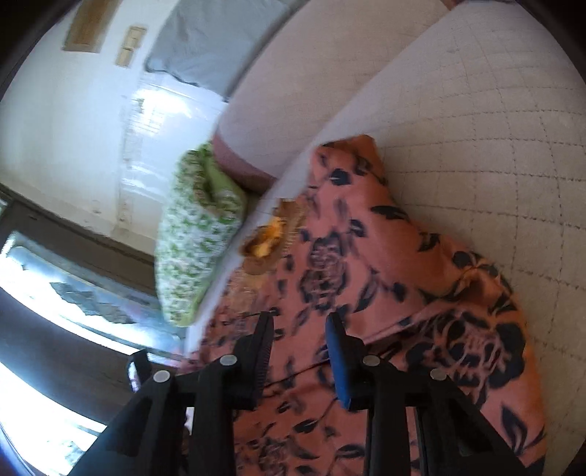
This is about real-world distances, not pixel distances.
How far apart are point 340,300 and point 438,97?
0.245m

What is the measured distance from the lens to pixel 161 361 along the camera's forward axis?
910mm

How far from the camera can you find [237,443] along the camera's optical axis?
21.8 centimetres

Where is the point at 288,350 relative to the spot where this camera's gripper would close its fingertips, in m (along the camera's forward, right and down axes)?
(0.080, -0.010, 0.056)

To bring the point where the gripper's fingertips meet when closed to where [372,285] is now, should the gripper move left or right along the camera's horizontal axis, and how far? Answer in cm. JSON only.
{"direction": "right", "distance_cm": 5.0}

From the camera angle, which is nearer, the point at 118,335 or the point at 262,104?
the point at 262,104

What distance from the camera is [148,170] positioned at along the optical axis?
0.808m

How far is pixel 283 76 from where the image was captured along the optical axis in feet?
1.180

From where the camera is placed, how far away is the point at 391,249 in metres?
0.123

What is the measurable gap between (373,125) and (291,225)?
0.604ft

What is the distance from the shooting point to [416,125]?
0.609ft

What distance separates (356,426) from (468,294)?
0.117m

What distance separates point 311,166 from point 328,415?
0.738ft

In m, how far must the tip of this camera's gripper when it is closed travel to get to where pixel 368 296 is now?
0.052

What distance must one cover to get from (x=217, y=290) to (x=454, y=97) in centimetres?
61.9

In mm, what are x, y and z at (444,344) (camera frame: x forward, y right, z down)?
(98, 82, 49)

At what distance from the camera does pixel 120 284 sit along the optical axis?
958 millimetres

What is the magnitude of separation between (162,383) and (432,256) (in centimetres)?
14.0

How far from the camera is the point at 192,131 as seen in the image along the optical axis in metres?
0.698

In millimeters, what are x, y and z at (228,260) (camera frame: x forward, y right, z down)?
(560, -175, 8)

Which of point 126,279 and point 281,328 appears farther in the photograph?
point 126,279

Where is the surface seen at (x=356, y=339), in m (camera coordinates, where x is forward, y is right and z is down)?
(0.094, 0.027, 0.037)

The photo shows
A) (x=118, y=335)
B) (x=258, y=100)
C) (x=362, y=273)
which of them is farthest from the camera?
(x=118, y=335)

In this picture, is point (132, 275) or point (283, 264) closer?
point (283, 264)

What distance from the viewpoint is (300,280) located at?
235 mm

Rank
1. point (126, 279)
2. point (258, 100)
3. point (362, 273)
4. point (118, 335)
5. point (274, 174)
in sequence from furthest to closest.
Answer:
point (126, 279) > point (118, 335) > point (274, 174) > point (258, 100) > point (362, 273)

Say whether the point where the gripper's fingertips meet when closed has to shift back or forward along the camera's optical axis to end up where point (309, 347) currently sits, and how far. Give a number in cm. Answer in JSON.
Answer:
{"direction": "forward", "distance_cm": 5.5}
